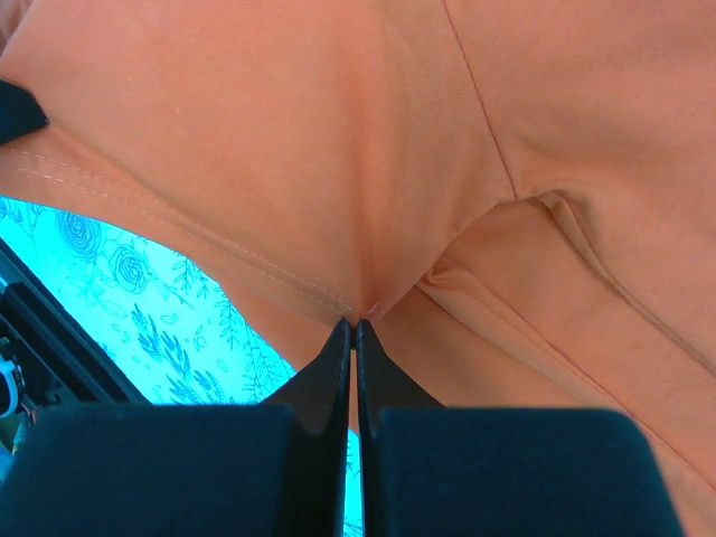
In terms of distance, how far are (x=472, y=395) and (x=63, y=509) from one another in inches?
6.41

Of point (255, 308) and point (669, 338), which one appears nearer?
point (669, 338)

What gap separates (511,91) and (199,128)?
0.103m

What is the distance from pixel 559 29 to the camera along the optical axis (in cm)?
12.2

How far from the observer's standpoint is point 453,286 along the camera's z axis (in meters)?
0.157

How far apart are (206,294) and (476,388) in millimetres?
134

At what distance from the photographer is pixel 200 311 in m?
0.222

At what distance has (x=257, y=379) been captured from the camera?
218 mm

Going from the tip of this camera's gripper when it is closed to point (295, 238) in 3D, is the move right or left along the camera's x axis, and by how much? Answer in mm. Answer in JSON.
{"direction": "left", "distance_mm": 20}

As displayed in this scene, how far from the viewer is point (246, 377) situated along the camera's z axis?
22.1cm

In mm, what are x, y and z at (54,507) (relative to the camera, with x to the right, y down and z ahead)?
(-21, 16, 29)

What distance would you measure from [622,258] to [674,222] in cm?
1.7

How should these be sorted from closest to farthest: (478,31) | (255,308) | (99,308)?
1. (478,31)
2. (255,308)
3. (99,308)

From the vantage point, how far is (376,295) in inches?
6.19

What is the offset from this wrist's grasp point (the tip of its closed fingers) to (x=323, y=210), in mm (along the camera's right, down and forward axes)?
(-10, -40, 1)

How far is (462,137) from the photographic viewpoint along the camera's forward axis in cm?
13.8

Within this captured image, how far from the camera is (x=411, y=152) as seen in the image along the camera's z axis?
0.144 m

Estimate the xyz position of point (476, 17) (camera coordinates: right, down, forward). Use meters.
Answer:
(0.035, -0.075, 0.128)

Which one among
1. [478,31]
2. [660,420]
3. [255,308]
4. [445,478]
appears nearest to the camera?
[445,478]

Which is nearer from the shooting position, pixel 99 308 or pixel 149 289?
pixel 149 289

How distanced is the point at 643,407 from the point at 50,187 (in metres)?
0.227

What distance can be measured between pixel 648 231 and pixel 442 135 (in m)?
0.069

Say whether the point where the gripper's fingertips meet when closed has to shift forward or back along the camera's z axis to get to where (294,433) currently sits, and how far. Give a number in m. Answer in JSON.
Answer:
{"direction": "back", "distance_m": 0.111}

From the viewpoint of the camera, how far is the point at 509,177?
138mm

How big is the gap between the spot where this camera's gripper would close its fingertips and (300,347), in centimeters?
5.6

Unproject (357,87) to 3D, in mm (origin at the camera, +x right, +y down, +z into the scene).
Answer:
(0, -60, 142)

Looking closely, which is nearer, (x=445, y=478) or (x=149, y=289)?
(x=445, y=478)
